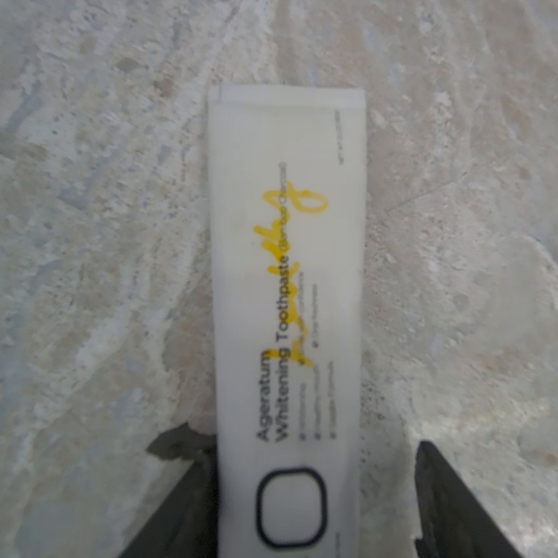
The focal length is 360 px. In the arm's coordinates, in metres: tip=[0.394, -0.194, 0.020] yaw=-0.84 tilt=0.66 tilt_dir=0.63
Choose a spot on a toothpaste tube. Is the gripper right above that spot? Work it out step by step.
Toothpaste tube: at (288, 270)
Going straight down, the gripper lands at: (324, 451)
Gap right in the picture ≈ -0.009 m
Gap up in the picture ≈ 0.043 m
Picture right, in the arm's axes = (cos(yaw), sin(yaw)) = (cos(-0.84), sin(-0.84)) = (0.667, -0.745)
Picture up, in the arm's axes = (-sin(yaw), cos(yaw)) = (0.745, 0.667)
Move = gap right · picture right + gap up · picture up = -0.009 · (0.667, -0.745) + 0.043 · (0.745, 0.667) = (0.026, 0.035) m
Target = tip + move = (0.394, -0.194) + (0.026, 0.035) = (0.420, -0.159) m
Length of the move = √(0.026² + 0.035²) = 0.044 m
Lined up (within 0.02 m)? 0.044 ≥ 0.02, so no
